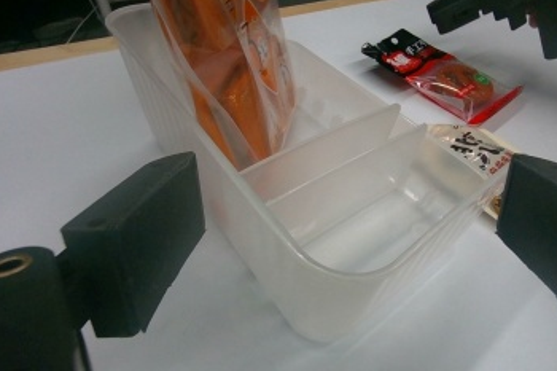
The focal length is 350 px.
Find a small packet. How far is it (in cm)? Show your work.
Position in the image: (454, 85)
Edge pixels: (368, 43), (501, 108)
Size in pixels = sqrt((501 - 368)**2 + (108 - 43)**2) = 148 px
Real size ~ 15.3 cm
Depth = focal length * real size / size in pixels = 350 * 15.3 / 148 = 36.2 cm
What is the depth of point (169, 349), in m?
0.171
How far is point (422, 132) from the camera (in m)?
0.222
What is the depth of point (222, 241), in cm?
21.6
